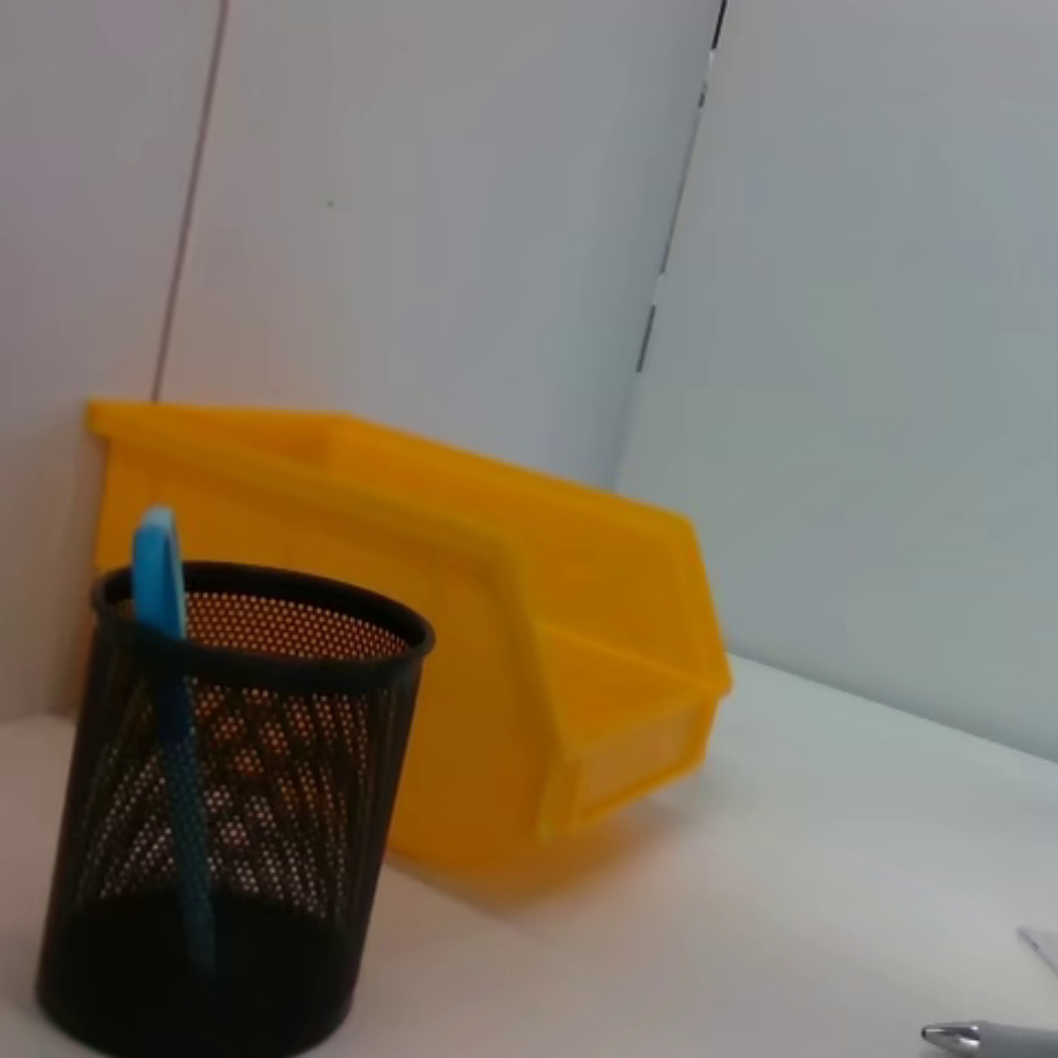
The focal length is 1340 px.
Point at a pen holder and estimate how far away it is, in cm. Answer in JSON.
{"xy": [296, 671], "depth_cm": 30.2}
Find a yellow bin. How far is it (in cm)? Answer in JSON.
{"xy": [576, 682], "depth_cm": 54.5}
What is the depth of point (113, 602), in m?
0.32
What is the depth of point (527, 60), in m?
0.67
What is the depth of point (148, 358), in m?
0.50
